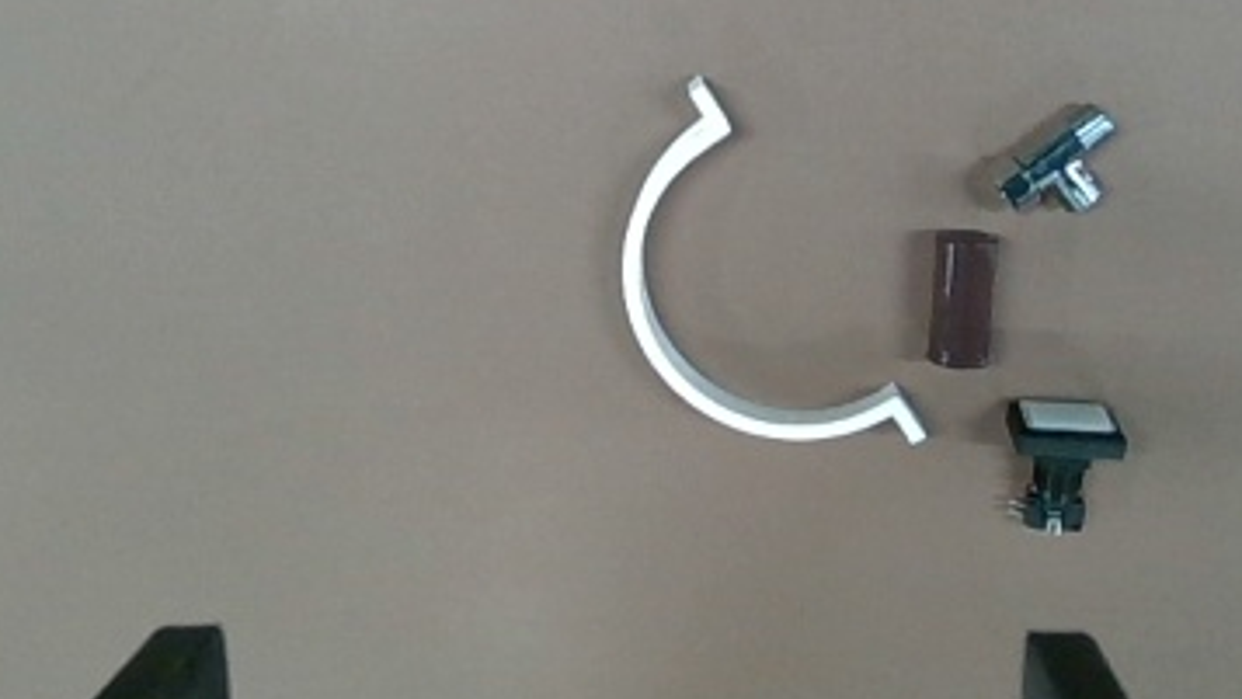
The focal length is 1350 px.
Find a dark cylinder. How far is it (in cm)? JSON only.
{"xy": [965, 255], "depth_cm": 62.1}
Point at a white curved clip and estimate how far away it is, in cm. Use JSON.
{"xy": [888, 408], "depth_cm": 63.7}
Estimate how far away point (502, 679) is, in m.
0.694
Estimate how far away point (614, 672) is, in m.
0.691
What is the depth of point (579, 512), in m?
0.675
